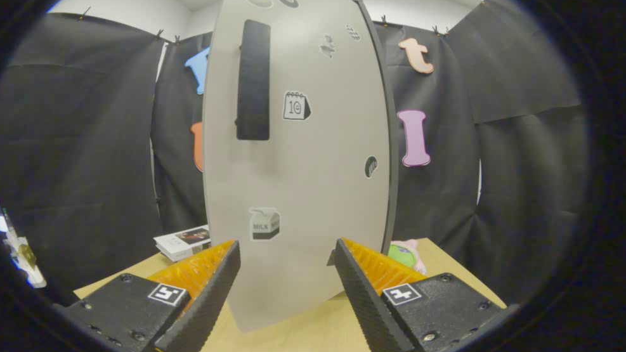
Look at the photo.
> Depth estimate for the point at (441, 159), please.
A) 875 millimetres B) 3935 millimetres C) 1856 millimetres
A
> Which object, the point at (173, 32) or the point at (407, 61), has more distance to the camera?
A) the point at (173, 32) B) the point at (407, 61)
A
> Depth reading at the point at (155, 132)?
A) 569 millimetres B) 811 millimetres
B
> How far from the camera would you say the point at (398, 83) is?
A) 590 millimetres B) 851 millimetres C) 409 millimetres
B
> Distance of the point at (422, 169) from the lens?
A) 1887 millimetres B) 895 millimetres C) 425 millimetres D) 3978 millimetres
B
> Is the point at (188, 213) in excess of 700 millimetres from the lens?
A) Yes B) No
A
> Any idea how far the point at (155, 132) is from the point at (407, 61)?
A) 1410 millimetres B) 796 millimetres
A
